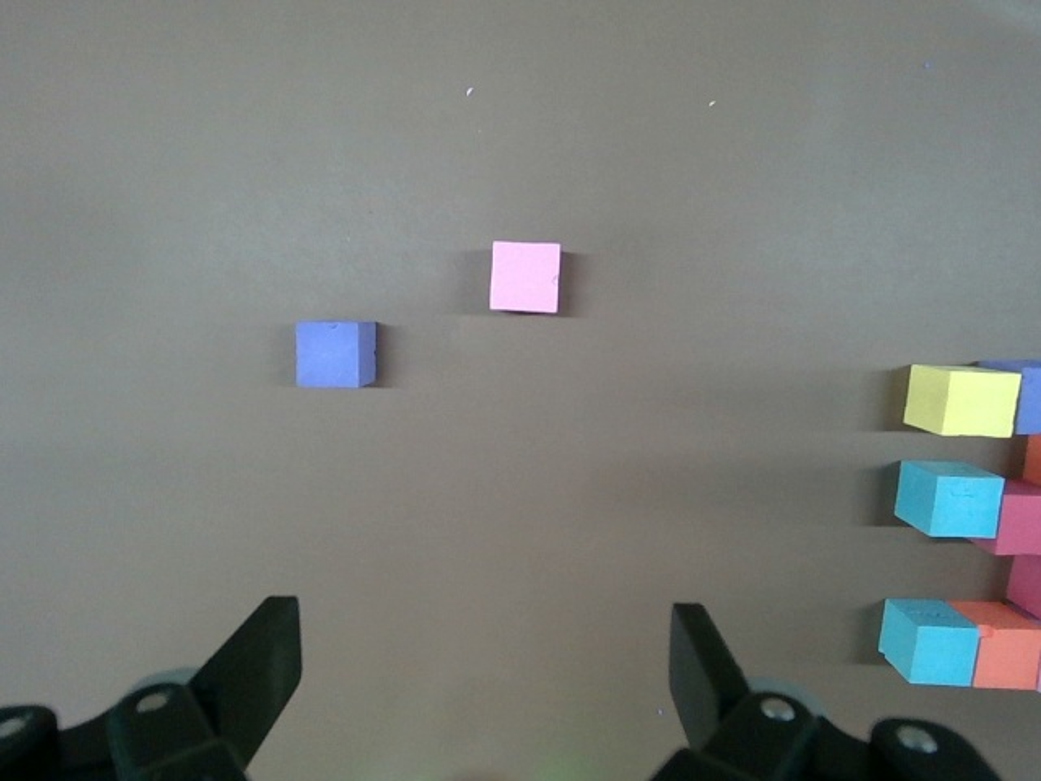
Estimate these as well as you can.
(1) Does nudging the yellow block at (952,399) on its left side, as the camera sees it, move it farther or closer, relative to the pink block at (526,269)?
Solution: farther
(2) If you faced the camera, which of your ears, left or right, would be farther from the light blue block at (945,497)?
Solution: right
(3) Suppose someone at the camera is told the light blue block at (945,497) is rightward of the pink block at (526,269). Were they told the truth?
Solution: yes
(4) To move the yellow block at (952,399) away from the middle of the image, do I slide it left or right?
Solution: right
(5) Viewing this photo on a small screen that starts at the top and scrolls down, which of the yellow block at (952,399) or the pink block at (526,269) comes into view first?
Solution: the pink block
(6) If pixels are streamed from the bottom row upward, does the light blue block at (945,497) arrive before the pink block at (526,269)?
Solution: yes
